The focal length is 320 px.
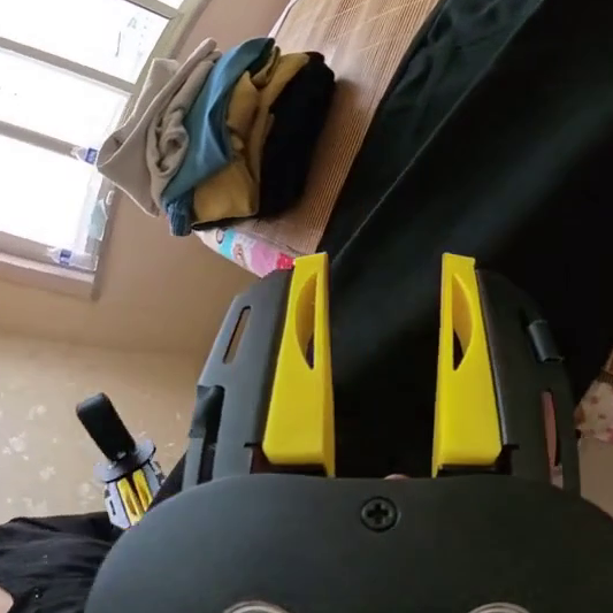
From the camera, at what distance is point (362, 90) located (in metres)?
0.452

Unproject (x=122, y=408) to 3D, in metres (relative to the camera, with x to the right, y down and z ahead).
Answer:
(-0.697, 0.388, 1.101)

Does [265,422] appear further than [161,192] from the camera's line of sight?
No

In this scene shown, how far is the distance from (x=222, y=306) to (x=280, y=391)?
164.7 cm

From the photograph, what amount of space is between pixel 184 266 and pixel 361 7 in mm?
1297

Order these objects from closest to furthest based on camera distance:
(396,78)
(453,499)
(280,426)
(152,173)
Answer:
(453,499)
(280,426)
(396,78)
(152,173)

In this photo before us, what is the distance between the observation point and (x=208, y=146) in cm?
40.5

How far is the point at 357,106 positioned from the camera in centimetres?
46.0

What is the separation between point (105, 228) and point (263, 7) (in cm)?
128.3

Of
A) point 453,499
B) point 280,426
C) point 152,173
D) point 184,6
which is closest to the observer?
point 453,499

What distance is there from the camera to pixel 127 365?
4.561ft

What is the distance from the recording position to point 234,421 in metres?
0.073

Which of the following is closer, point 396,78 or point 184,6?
point 396,78

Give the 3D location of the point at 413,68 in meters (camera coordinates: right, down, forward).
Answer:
(0.130, -0.316, 0.335)

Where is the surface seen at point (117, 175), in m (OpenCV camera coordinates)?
(-0.327, -0.203, 0.472)

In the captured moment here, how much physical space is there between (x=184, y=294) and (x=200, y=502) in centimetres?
161.5

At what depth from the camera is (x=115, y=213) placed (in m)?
1.292

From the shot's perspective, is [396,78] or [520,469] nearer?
[520,469]

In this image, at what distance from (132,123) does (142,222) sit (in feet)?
3.328

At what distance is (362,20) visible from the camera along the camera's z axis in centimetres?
48.8

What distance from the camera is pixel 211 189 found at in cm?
48.8

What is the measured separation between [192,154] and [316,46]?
0.454m

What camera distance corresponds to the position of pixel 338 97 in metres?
0.509
